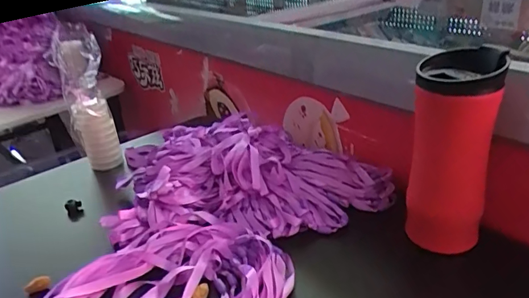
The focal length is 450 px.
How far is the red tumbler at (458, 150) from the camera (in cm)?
44.8
